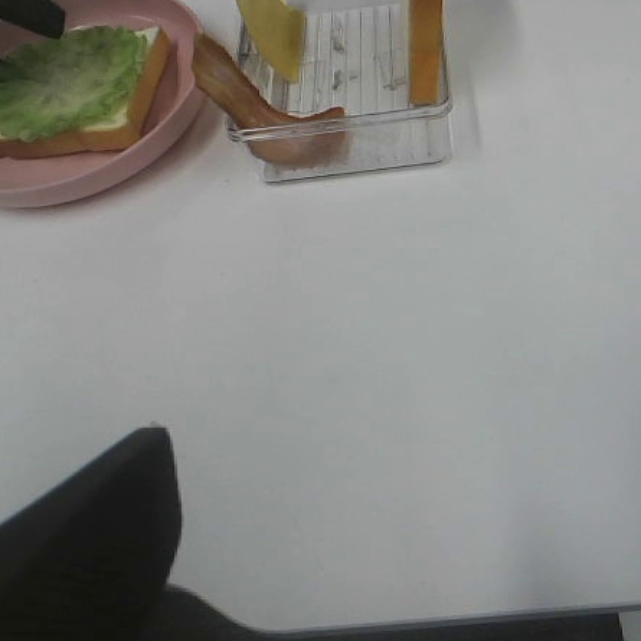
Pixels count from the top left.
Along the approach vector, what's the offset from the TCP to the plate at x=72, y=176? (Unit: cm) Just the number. 36.4
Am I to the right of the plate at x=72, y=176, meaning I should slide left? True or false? true
